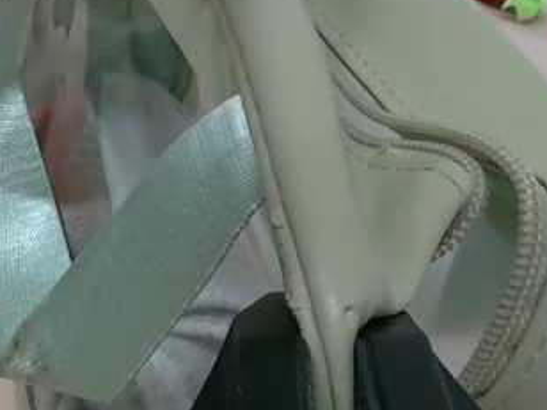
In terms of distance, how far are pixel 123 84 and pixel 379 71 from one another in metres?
0.08

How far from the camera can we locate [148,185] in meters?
0.10

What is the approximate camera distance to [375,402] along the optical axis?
68 millimetres

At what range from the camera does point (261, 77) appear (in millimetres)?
96

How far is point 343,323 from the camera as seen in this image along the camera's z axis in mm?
77

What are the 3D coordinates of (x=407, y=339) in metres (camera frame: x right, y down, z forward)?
(0.015, 0.015, 0.077)

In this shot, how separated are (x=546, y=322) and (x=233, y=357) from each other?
4.6 centimetres

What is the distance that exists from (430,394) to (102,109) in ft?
0.47

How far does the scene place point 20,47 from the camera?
182mm

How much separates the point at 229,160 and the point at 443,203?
0.03 m

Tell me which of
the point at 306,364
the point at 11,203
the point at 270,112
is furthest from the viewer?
the point at 11,203

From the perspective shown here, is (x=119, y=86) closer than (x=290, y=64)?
No

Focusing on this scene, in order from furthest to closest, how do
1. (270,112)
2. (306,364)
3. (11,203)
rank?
(11,203)
(270,112)
(306,364)

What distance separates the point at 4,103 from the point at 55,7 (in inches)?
1.14

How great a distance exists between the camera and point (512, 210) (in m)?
0.10

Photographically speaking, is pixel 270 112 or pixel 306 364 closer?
pixel 306 364

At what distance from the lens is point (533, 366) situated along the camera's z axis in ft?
0.31

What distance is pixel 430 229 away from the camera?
92mm

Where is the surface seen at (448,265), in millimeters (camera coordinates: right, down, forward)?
(24, 8, 99)

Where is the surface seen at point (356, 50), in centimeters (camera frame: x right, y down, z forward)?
(1.6, -2.9, 13.6)

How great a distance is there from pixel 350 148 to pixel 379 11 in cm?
5.4

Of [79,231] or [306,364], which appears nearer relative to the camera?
[306,364]

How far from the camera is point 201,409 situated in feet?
0.22
